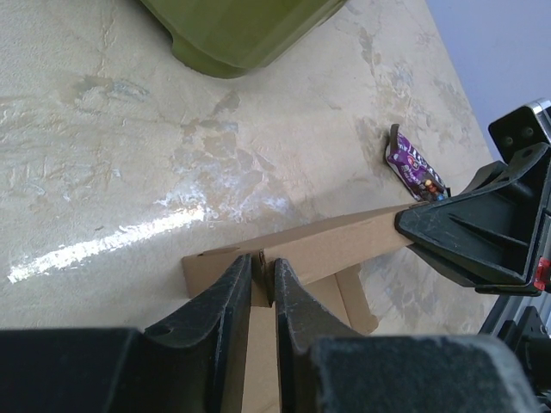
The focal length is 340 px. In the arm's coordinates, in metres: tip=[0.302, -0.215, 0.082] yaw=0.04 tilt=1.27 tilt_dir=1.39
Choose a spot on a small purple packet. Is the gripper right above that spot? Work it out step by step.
Small purple packet: at (413, 164)
Going straight down, the gripper lands at: (262, 264)
Offset right in the image ≈ 0.237 m
Offset up in the image ≈ 0.148 m
Image right, in the arm's axes = (cos(yaw), sin(yaw)) = (cos(0.04), sin(0.04)) = (0.999, 0.040)
Image up, in the arm's axes = (-sin(yaw), cos(yaw)) = (-0.040, 0.999)
Move = offset right × image right + offset up × image up = 0.237 × (0.999, 0.040) + 0.148 × (-0.040, 0.999) = (0.231, 0.157) m
Goal = tip + move = (0.302, -0.215) + (0.231, 0.157) = (0.533, -0.058) m
Distance to move = √(0.231² + 0.157²) = 0.279 m
Lined up (within 0.02 m)? 0.279 ≥ 0.02, so no
